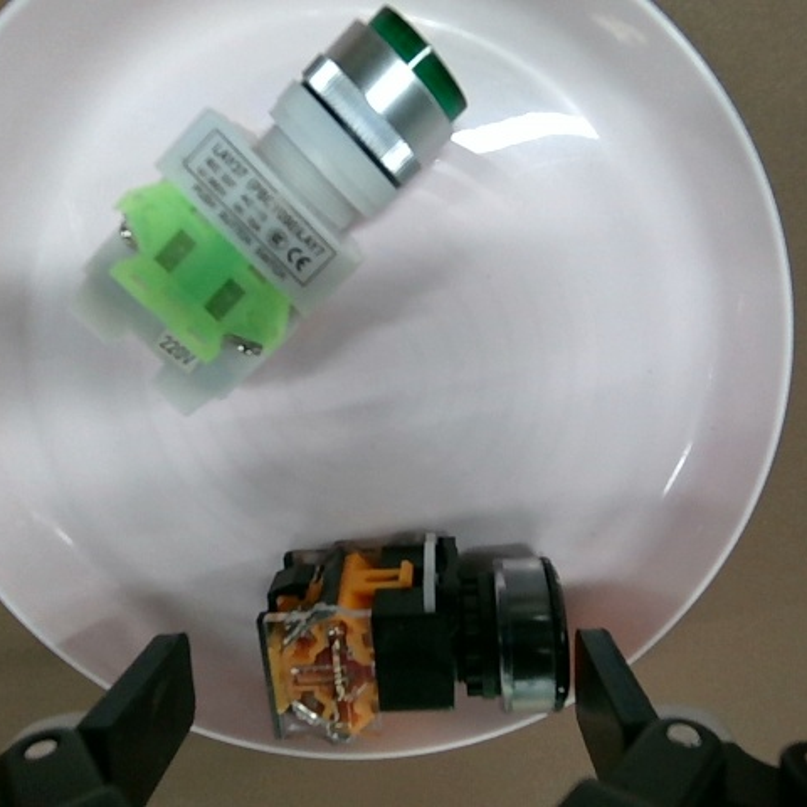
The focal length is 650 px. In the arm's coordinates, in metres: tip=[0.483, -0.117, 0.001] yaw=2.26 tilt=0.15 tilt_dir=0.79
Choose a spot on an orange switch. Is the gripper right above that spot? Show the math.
Orange switch: pixel (416, 638)
Going straight down, the gripper lands at: (382, 642)
Offset right in the image ≈ 0.009 m
Offset up in the image ≈ 0.016 m
Image right, in the arm's axes = (cos(yaw), sin(yaw)) = (cos(2.26), sin(2.26)) = (-0.636, 0.772)
Image up, in the arm's axes = (-sin(yaw), cos(yaw)) = (-0.772, -0.636)
Move = offset right × image right + offset up × image up = 0.009 × (-0.636, 0.772) + 0.016 × (-0.772, -0.636) = (-0.018, -0.003) m
Goal = tip + move = (0.483, -0.117) + (-0.018, -0.003) = (0.465, -0.120) m
Distance to move = √((-0.018)² + (-0.003)²) = 0.018 m
Lined up (within 0.02 m)? 0.018 < 0.02, so yes
